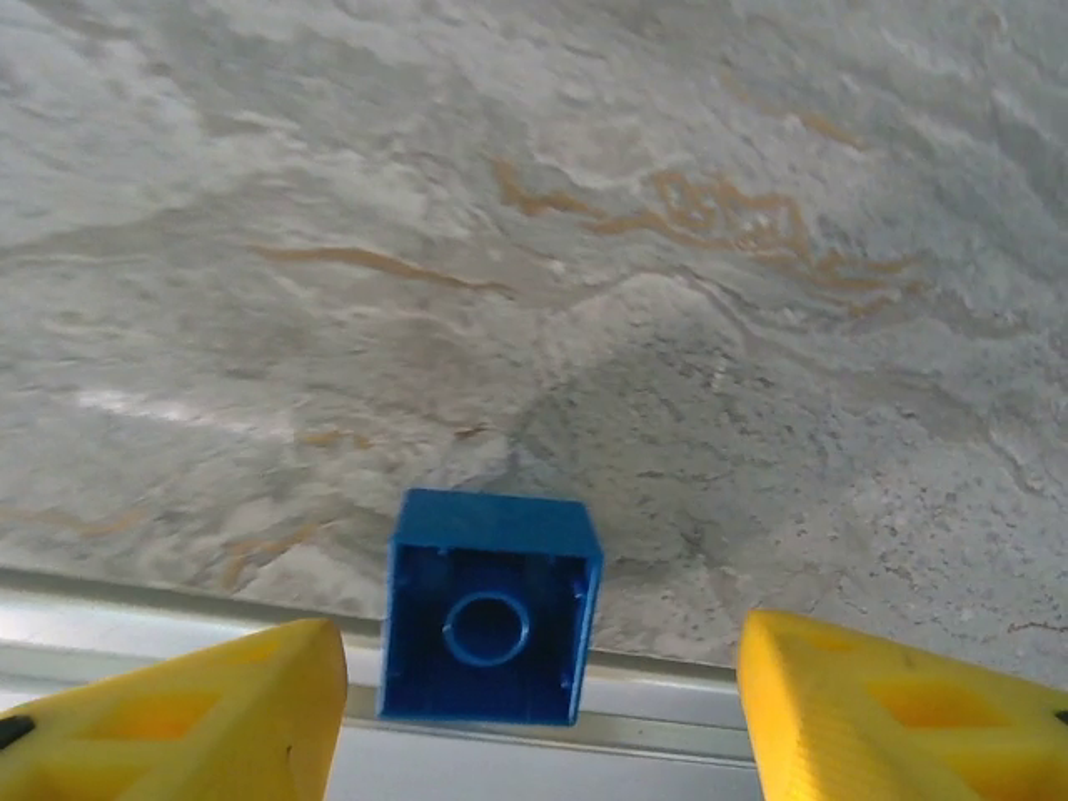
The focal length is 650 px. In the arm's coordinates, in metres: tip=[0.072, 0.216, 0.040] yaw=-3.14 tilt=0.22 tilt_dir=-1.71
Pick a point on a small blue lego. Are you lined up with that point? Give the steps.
Small blue lego: at (488, 604)
Where the gripper would land: (540, 602)
Gap right in the image ≈ -0.008 m
Gap up in the image ≈ -0.001 m
Image right, in the arm's axes = (cos(yaw), sin(yaw)) = (cos(-3.14), sin(-3.14)) = (-1.000, -0.002)
Image up, in the arm's axes = (-sin(yaw), cos(yaw)) = (0.002, -1.000)
Move = gap right * image right + gap up * image up = -0.008 * (-1.000, -0.002) + (-0.001) * (0.002, -1.000) = (0.008, 0.001) m
Target = tip + move = (0.072, 0.216) + (0.008, 0.001) = (0.080, 0.217) m
Length of the move = sqrt(0.008^2 + 0.001^2) = 0.008 m
Lined up (within 0.02 m)? 0.008 < 0.02, so yes
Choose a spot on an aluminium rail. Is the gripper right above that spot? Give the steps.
Aluminium rail: at (701, 776)
Where the gripper would land: (540, 602)
Gap right in the image ≈ 0.035 m
Gap up in the image ≈ -0.055 m
Image right, in the arm's axes = (cos(yaw), sin(yaw)) = (cos(-3.14), sin(-3.14)) = (-1.000, -0.002)
Image up, in the arm's axes = (-sin(yaw), cos(yaw)) = (0.002, -1.000)
Move = gap right * image right + gap up * image up = 0.035 * (-1.000, -0.002) + (-0.055) * (0.002, -1.000) = (-0.035, 0.055) m
Target = tip + move = (0.072, 0.216) + (-0.035, 0.055) = (0.037, 0.271) m
Length of the move = sqrt((-0.035)^2 + 0.055^2) = 0.065 m
Lined up (within 0.02 m)? 0.065 >= 0.02, so no
